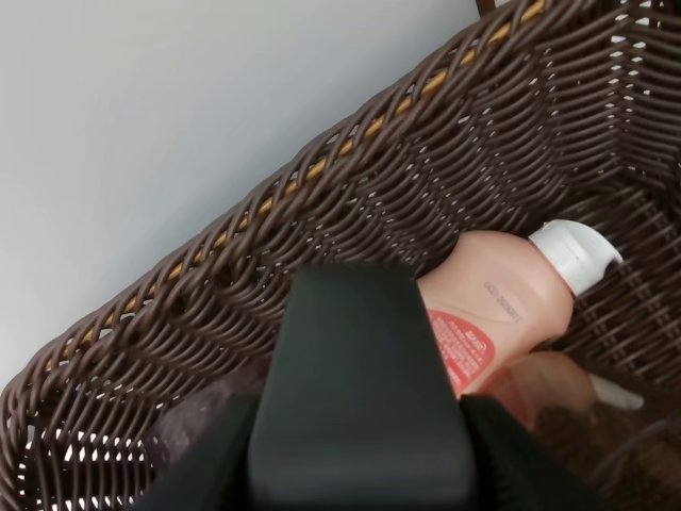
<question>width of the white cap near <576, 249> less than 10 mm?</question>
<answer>no</answer>
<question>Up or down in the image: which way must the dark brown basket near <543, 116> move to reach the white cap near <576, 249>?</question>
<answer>down</answer>
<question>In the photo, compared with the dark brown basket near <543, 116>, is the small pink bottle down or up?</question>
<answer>down</answer>
